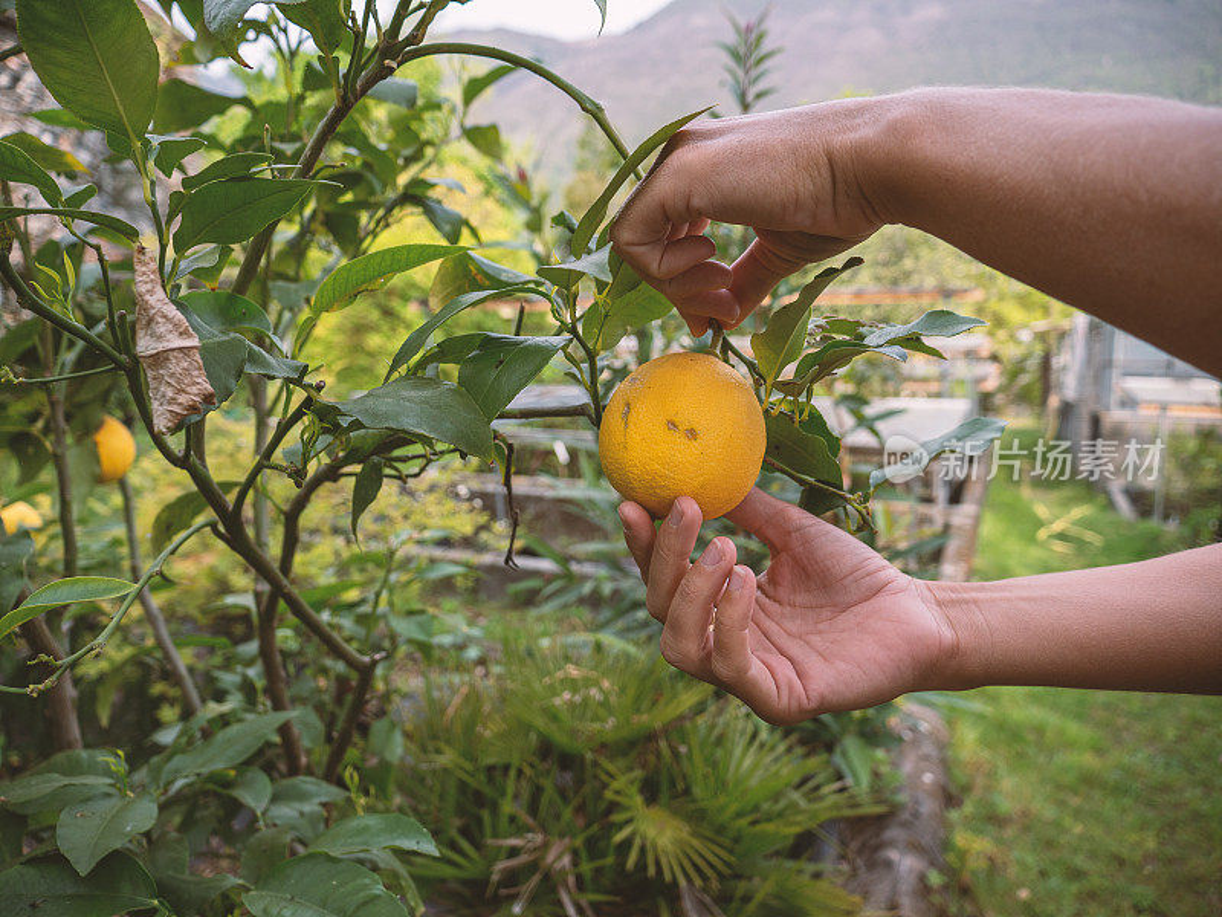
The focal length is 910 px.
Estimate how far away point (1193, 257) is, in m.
0.364
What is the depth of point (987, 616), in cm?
51.5
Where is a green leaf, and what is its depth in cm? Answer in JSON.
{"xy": [425, 413], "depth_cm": 38.1}
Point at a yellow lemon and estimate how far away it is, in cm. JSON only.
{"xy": [683, 434], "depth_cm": 41.3}
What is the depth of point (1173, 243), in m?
0.367
